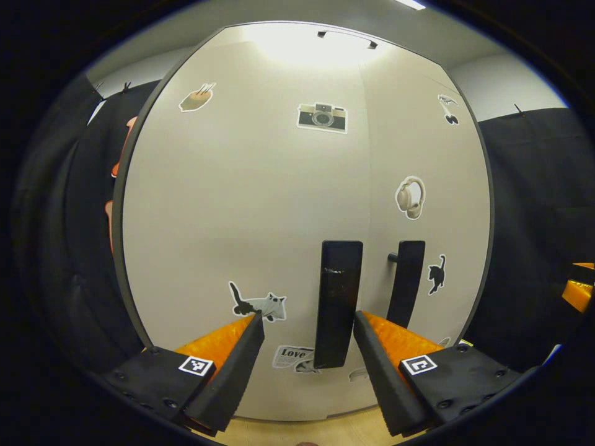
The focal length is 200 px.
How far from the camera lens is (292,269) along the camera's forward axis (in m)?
0.161

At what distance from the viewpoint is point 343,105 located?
0.166m

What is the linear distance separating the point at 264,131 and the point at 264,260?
0.128 m

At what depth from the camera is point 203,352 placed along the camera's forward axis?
7.5 centimetres

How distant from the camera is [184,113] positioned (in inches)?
5.85

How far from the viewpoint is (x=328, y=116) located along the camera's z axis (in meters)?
0.164

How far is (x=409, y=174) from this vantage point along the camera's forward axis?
0.173 m

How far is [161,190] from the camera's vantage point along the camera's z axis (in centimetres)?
14.8

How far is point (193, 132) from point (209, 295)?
17.2cm

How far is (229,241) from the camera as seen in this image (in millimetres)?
155

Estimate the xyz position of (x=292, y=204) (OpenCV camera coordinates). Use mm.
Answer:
(-4, -17, 160)

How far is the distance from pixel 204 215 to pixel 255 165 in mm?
64

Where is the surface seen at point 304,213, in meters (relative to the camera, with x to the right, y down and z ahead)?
(0.006, -0.009, 0.161)

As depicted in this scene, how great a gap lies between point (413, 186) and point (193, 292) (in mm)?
242

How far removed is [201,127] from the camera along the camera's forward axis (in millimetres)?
151

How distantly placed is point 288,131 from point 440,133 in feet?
0.649

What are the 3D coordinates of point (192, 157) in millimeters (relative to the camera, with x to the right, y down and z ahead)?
(-95, -67, 151)
